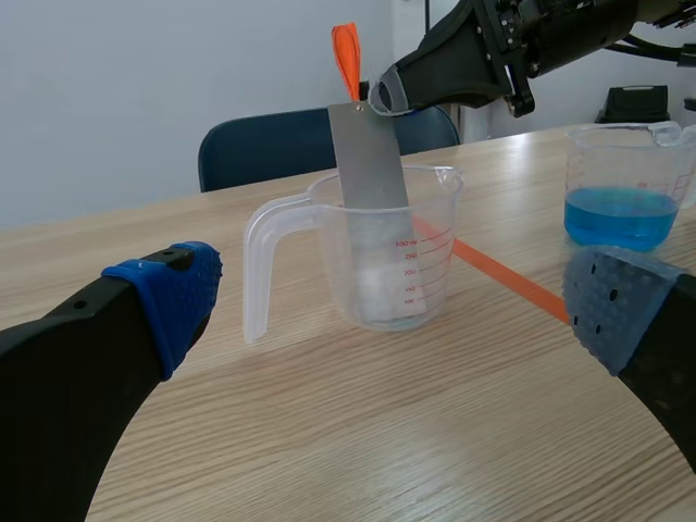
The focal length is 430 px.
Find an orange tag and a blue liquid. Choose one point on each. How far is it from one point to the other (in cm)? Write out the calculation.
Orange tag: pixel (344, 35), depth ~ 29.2 cm
Blue liquid: pixel (629, 218), depth ~ 31.3 cm
Gap across the image ~ 24.4 cm
Depth gap = 31.3 - 29.2 = 2.1 cm
Straight-line distance = sqrt(gap across the image**2 + depth gap**2) = sqrt(24.4**2 + 2.1**2) = 24.5 cm
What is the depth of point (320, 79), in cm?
159.2
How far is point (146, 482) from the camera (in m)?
0.18
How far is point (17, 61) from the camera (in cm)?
116.4
